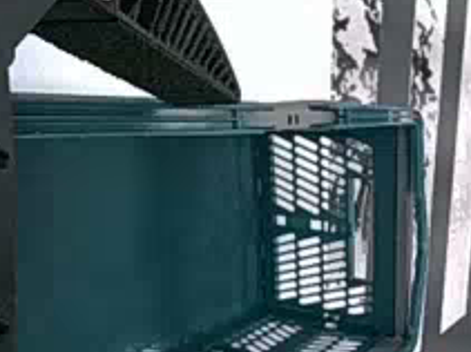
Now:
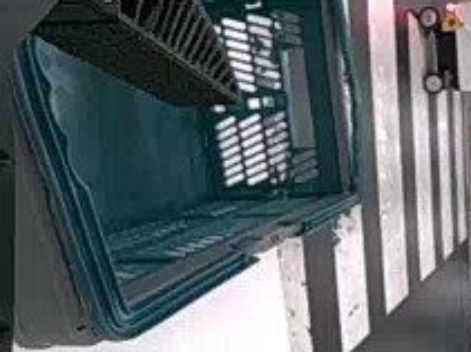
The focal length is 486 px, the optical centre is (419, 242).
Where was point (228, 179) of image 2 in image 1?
[281, 293]
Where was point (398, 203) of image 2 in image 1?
[468, 222]
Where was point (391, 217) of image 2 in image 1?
[459, 235]
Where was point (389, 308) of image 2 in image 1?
[444, 327]
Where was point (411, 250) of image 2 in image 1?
out of view
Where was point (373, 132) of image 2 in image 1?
[453, 151]
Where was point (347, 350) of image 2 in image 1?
out of view
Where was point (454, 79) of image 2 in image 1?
out of view
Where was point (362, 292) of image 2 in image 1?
hidden
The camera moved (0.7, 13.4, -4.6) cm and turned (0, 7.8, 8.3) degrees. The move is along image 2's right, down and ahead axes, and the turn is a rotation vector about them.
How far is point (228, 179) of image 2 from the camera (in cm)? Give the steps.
Same point in image 1: (281, 293)
Lens distortion: small
Corrected for the turn = (281, 293) rotated by (0, -7.8, -8.3) degrees = (216, 321)
Disparity in y = 321 - 179 = 142 px
Pixels from centre = 321 - 242 = 79 px
Depth = (focal length * move down - pixels from centre * move ahead) / disparity = (486 * 13.4 - 79 * (-4.6)) / 142 = (6512.4 - (-363.4)) / 142 = 6875.8 / 142 = 48.4 cm
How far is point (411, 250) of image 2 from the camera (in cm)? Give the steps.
Same point in image 1: out of view, so can't triangulate
Depth by eye: about 393.8 cm
